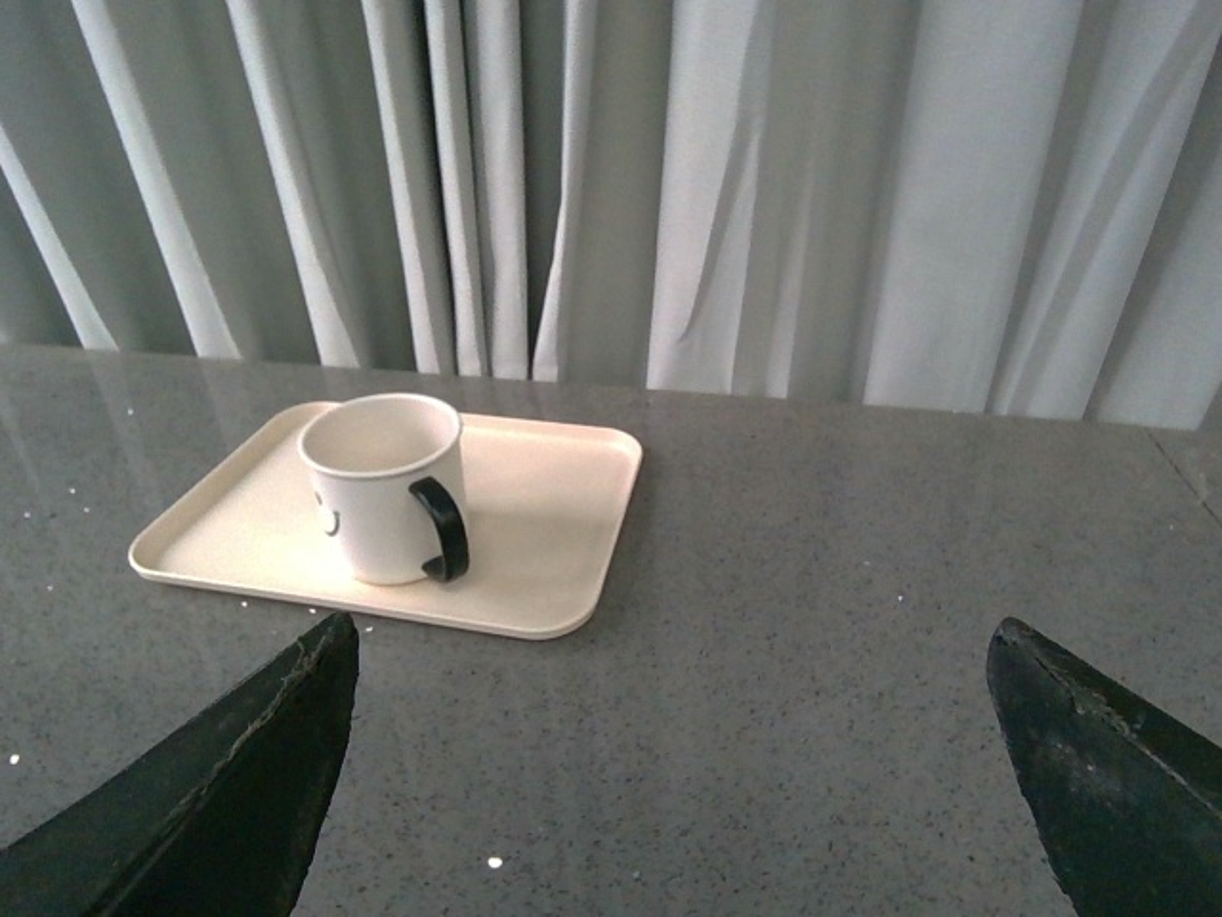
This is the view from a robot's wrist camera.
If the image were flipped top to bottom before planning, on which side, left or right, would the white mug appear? left
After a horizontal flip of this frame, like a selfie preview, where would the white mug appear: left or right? right
